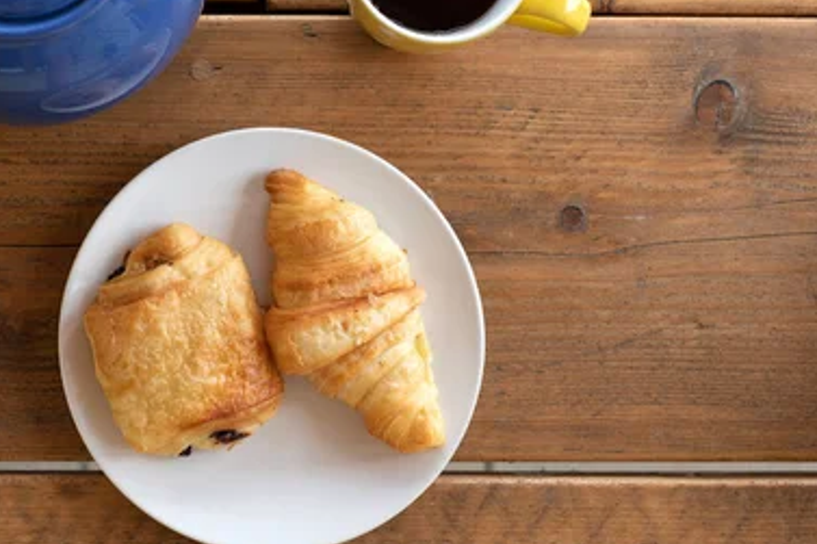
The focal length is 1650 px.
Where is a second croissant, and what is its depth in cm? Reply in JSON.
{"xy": [349, 313], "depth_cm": 75.1}
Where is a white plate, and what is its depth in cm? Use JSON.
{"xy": [310, 428], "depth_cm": 78.4}
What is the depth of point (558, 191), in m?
0.812
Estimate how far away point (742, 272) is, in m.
0.816
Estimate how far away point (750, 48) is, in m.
0.816
